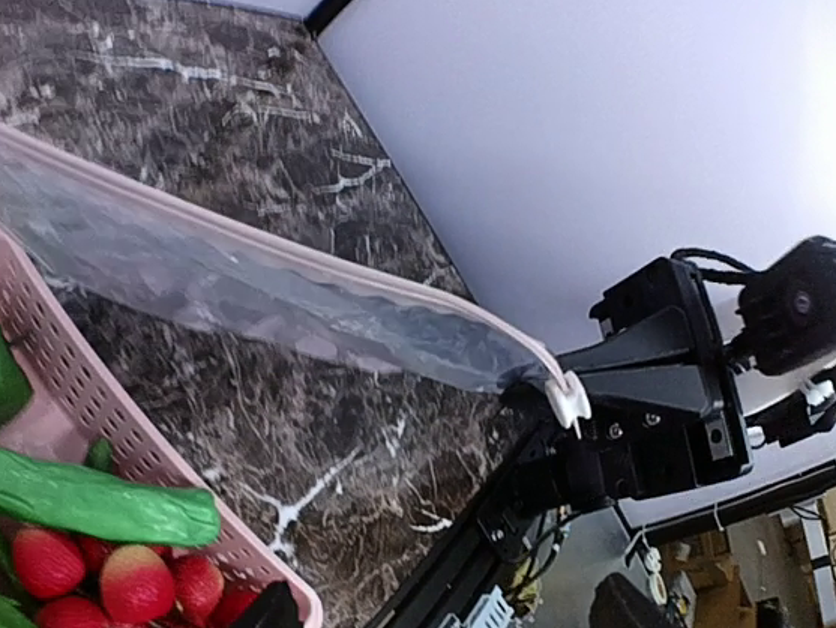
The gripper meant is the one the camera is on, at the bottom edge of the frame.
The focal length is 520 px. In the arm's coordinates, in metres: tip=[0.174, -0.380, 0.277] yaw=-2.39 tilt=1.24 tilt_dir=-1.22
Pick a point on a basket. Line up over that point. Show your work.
Basket: at (80, 404)
Where the gripper would land: (155, 608)
Error right in the picture: about -0.054 m
Error up in the picture: about 0.104 m
Picture right, in the arm's axes = (cos(yaw), sin(yaw)) = (cos(-2.39), sin(-2.39)) = (-0.731, -0.683)
Picture up, in the arm's axes = (-sin(yaw), cos(yaw)) = (0.683, -0.731)
Move = error right * picture right + error up * picture up = -0.054 * (-0.731, -0.683) + 0.104 * (0.683, -0.731) = (0.111, -0.039) m
New position = tip + move = (0.174, -0.380) + (0.111, -0.039) = (0.285, -0.419) m
Length of the move = sqrt(0.111^2 + (-0.039)^2) = 0.118 m
Lined up before the move (within 0.02 m)? 0.118 >= 0.02, so no
